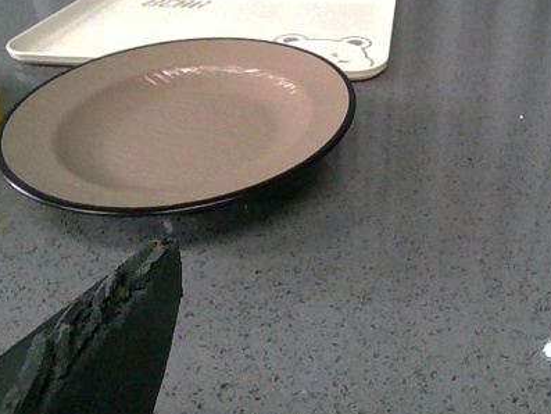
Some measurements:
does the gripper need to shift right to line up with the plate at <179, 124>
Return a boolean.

false

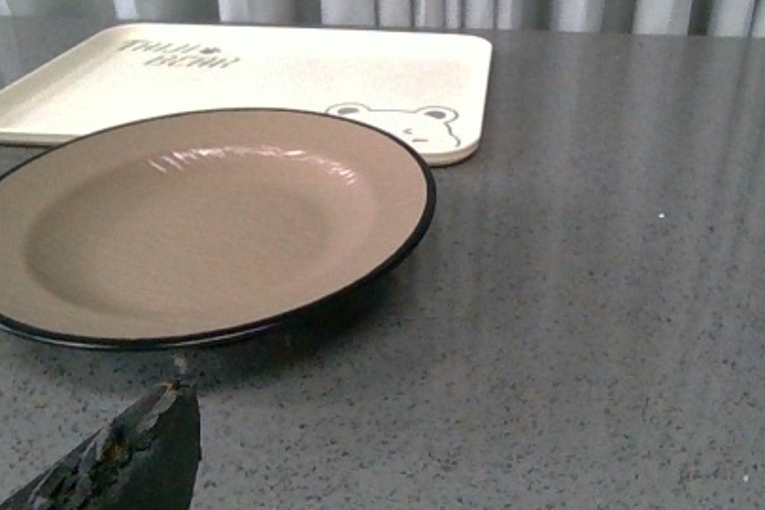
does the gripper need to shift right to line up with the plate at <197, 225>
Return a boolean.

false

